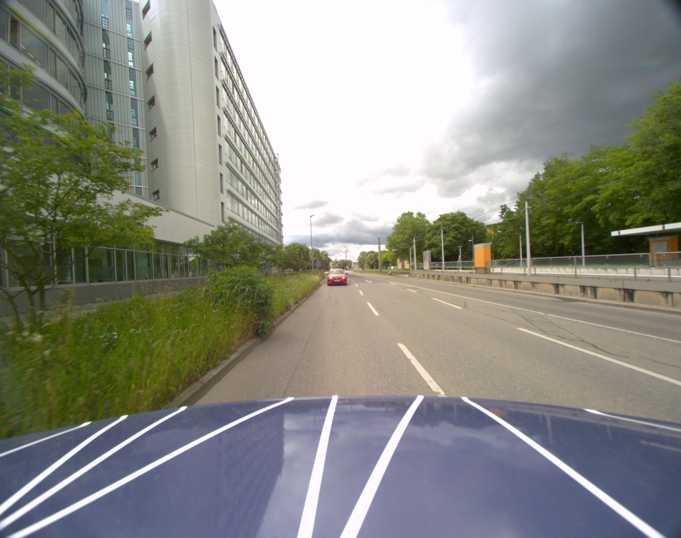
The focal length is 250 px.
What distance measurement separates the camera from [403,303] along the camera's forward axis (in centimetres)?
1102

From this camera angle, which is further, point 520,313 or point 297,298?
point 297,298

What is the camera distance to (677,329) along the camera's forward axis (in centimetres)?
618

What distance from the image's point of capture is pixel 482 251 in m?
16.7

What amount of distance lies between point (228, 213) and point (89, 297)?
20.1 m

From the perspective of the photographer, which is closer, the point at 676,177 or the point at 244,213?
the point at 676,177

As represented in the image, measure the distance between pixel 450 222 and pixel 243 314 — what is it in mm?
65787

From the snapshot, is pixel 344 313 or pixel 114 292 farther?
pixel 114 292

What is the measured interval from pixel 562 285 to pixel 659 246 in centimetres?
1362

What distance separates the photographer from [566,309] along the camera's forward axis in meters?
8.98

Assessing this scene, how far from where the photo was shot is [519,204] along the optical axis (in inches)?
1503

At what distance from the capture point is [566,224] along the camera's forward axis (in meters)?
32.3

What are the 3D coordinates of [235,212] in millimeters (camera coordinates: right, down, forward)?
(-13722, -7339, 32701)

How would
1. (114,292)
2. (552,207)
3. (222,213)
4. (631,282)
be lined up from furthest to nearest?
(552,207), (222,213), (114,292), (631,282)

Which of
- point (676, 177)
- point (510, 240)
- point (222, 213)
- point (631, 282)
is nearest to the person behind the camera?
point (631, 282)

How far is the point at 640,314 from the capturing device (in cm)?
789

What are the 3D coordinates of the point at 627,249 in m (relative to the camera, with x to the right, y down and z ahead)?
(32.88, -2.28, 29.69)

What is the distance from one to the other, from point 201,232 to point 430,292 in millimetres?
19289

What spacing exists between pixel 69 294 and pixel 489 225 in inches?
2752

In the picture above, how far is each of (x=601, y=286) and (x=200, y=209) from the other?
29.5 metres

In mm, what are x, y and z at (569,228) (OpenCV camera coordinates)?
(31101, -5524, 35004)

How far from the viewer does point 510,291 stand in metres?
13.6

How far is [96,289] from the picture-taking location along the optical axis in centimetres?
1202
